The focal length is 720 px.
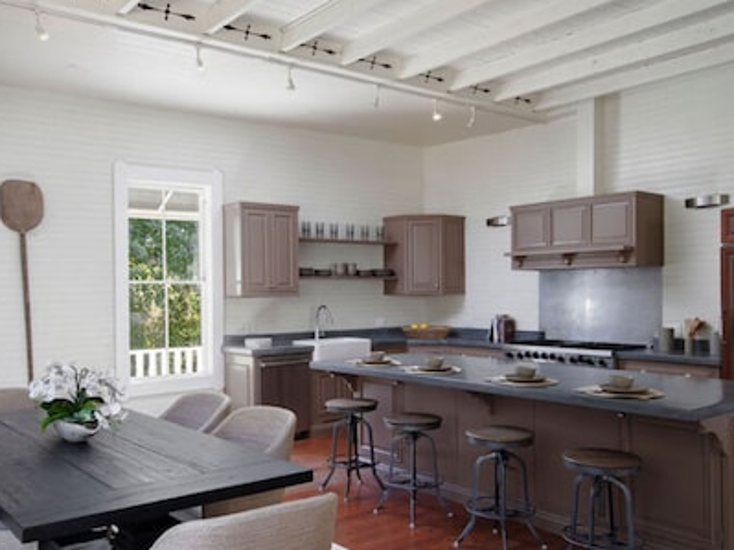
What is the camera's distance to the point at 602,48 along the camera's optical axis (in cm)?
582

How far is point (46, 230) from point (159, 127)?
1.48 m

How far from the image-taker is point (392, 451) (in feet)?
18.1

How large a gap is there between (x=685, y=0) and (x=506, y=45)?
4.33 ft

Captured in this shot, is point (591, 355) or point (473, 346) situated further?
point (473, 346)

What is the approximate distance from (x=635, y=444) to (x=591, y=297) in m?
3.38

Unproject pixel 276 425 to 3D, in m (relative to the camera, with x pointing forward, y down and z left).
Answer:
(3.63, 0.77, 0.46)

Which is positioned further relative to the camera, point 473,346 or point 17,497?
point 473,346

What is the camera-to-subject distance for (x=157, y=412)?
22.2 ft

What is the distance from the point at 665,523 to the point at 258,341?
434 centimetres

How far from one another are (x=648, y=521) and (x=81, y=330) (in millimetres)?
4781

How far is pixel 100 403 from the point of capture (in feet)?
10.6

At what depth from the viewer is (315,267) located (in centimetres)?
801

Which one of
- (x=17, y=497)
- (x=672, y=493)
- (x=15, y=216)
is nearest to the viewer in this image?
(x=17, y=497)

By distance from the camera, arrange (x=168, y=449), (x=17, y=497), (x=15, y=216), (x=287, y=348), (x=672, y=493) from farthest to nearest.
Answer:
(x=287, y=348) → (x=15, y=216) → (x=672, y=493) → (x=168, y=449) → (x=17, y=497)

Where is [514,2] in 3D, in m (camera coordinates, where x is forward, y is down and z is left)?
(4.86, -1.79, -0.97)

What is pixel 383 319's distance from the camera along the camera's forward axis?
868cm

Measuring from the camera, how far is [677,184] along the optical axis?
662cm

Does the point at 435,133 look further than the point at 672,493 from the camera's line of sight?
Yes

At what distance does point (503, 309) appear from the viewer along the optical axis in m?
8.07

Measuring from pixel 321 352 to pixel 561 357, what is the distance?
2277 mm

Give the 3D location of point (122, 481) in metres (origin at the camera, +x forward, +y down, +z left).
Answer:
(2.61, 0.76, 0.91)

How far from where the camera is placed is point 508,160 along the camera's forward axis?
8.10 metres
